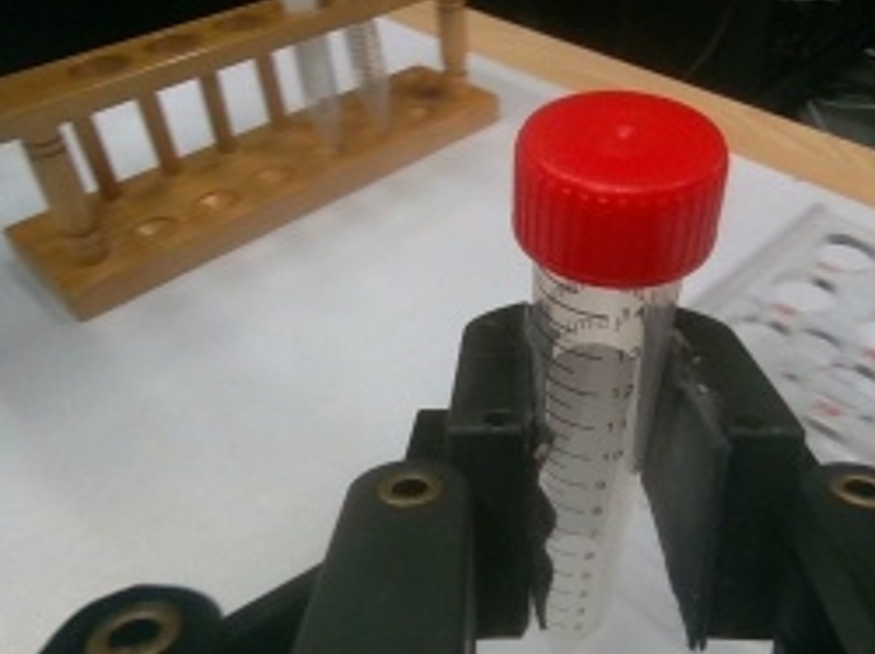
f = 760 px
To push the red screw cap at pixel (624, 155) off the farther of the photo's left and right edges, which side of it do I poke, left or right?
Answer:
right
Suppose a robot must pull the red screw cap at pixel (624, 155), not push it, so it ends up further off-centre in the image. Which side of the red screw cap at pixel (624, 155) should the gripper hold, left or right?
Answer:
right
